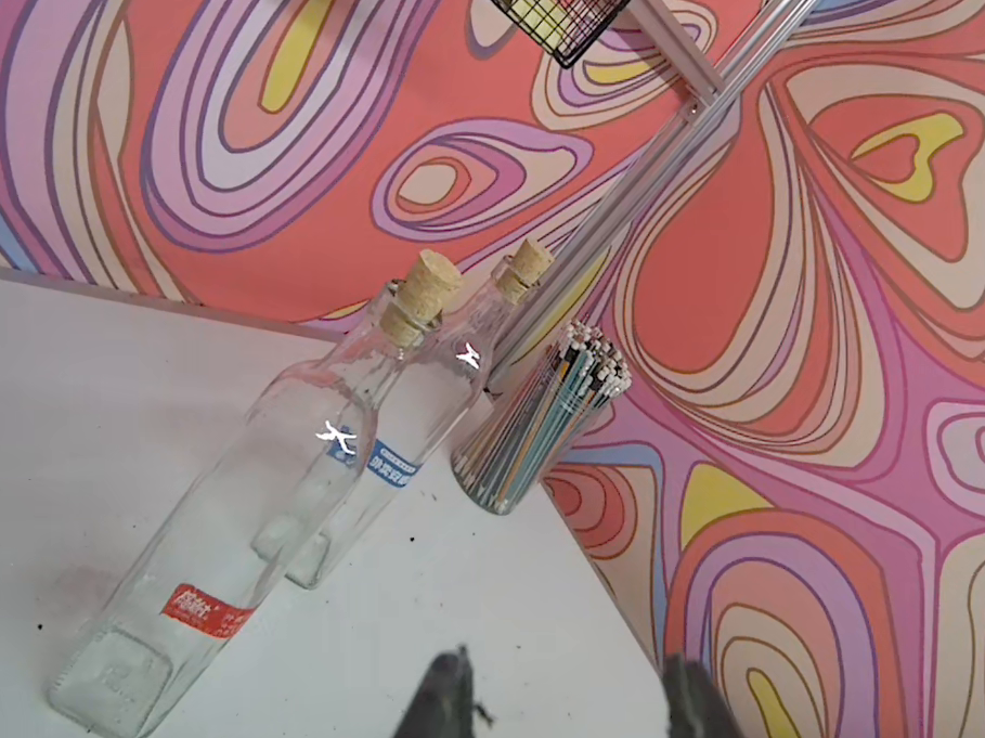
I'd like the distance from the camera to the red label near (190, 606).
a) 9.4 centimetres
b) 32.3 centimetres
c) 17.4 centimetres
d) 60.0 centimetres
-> b) 32.3 centimetres
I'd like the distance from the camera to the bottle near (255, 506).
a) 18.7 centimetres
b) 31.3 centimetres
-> b) 31.3 centimetres
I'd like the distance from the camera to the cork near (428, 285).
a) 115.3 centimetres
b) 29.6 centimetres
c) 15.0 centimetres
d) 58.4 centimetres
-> b) 29.6 centimetres
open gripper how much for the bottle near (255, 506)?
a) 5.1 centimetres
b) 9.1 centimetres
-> a) 5.1 centimetres
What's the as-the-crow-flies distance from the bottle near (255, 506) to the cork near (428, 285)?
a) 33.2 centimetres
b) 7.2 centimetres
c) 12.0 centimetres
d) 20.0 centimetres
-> c) 12.0 centimetres
